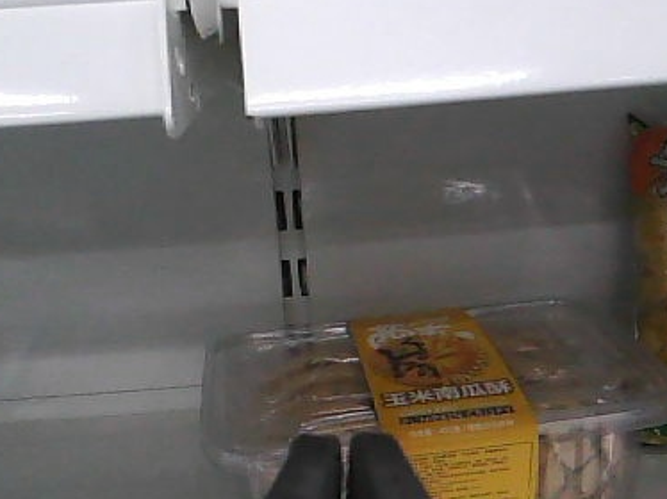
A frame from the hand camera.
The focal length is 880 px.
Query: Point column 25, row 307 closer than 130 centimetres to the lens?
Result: yes
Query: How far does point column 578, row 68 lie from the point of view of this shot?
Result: Depth: 19.6 centimetres.
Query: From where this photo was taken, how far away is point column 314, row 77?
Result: About 19.9 centimetres.
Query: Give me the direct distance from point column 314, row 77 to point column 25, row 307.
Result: 48.3 centimetres or so.
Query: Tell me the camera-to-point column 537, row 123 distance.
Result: I'd estimate 58.8 centimetres.
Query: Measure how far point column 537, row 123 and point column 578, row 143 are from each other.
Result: Looks like 3.1 centimetres.
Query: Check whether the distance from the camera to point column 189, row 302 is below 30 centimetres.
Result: no
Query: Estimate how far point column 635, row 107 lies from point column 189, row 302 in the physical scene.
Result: Roughly 32.9 centimetres.
